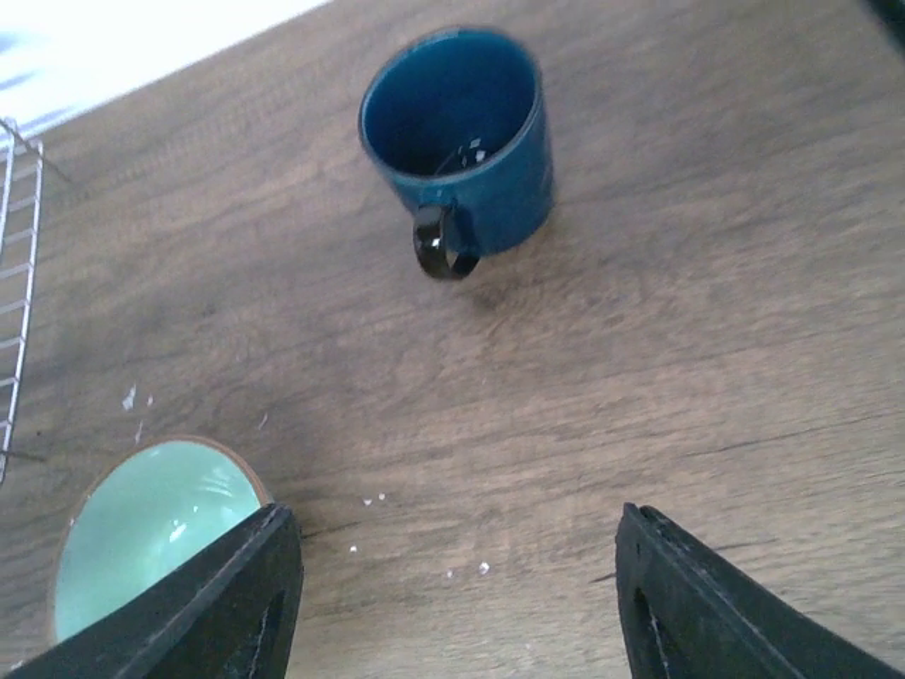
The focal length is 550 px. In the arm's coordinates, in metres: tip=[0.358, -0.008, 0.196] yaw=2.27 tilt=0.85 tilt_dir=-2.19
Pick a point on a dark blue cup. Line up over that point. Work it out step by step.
Dark blue cup: at (450, 116)
Spot straight below the gripper: (562, 551)
Gap right in the picture ~ -0.042 m
Gap up in the picture ~ 0.227 m
Picture right, in the arm's axes = (cos(yaw), sin(yaw)) = (cos(2.27), sin(2.27)) = (-0.644, 0.765)
Picture up, in the arm's axes = (-sin(yaw), cos(yaw)) = (-0.765, -0.644)
Move = gap right * picture right + gap up * picture up = -0.042 * (-0.644, 0.765) + 0.227 * (-0.765, -0.644) = (-0.147, -0.178) m
Target = tip + move = (0.358, -0.008) + (-0.147, -0.178) = (0.211, -0.186) m
Length of the move = sqrt((-0.147)**2 + (-0.178)**2) = 0.231 m
Already lined up (within 0.02 m)? 0.231 >= 0.02, so no
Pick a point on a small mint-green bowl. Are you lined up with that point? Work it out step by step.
Small mint-green bowl: at (180, 491)
Spot straight below the gripper: (562, 551)
Gap right in the picture ~ -0.190 m
Gap up in the picture ~ 0.026 m
Picture right, in the arm's axes = (cos(yaw), sin(yaw)) = (cos(2.27), sin(2.27)) = (-0.644, 0.765)
Picture up, in the arm's axes = (-sin(yaw), cos(yaw)) = (-0.765, -0.644)
Move = gap right * picture right + gap up * picture up = -0.190 * (-0.644, 0.765) + 0.026 * (-0.765, -0.644) = (0.102, -0.162) m
Target = tip + move = (0.358, -0.008) + (0.102, -0.162) = (0.460, -0.170) m
Length of the move = sqrt(0.102**2 + (-0.162)**2) = 0.191 m
Lined up (within 0.02 m)? 0.191 >= 0.02, so no
